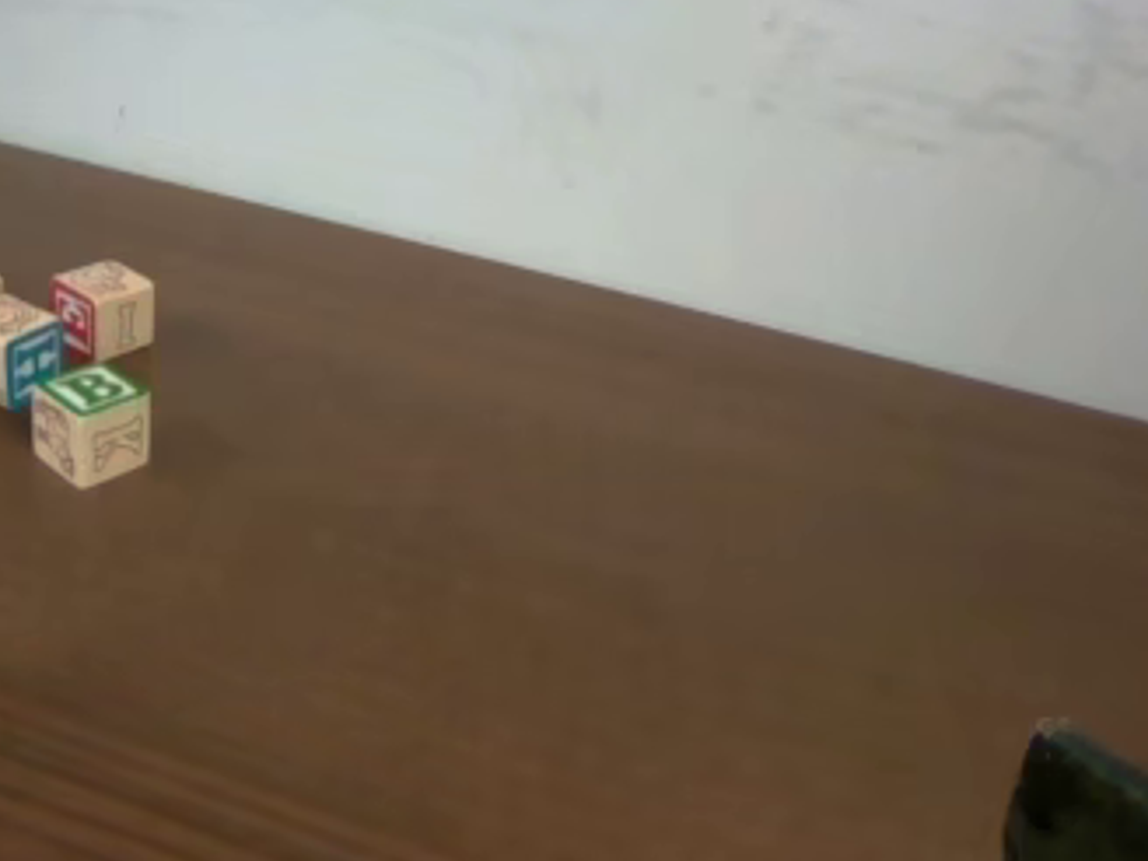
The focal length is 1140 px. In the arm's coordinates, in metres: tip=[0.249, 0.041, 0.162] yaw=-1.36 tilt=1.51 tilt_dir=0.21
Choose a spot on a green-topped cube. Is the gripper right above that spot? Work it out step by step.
Green-topped cube: at (89, 425)
Going straight down, the gripper lands: below the picture
Error right in the picture ≈ -0.111 m
Error up in the picture ≈ 0.270 m
Picture right, in the arm's axes = (cos(yaw), sin(yaw)) = (cos(-1.36), sin(-1.36)) = (0.209, -0.978)
Picture up, in the arm's axes = (-sin(yaw), cos(yaw)) = (0.978, 0.209)
Move = error right × picture right + error up × picture up = -0.111 × (0.209, -0.978) + 0.270 × (0.978, 0.209) = (0.241, 0.165) m
Target = tip + move = (0.249, 0.041) + (0.241, 0.165) = (0.490, 0.206) m
Distance to move = √(0.241² + 0.165²) = 0.292 m
Lined up (within 0.02 m)? 0.292 ≥ 0.02, so no
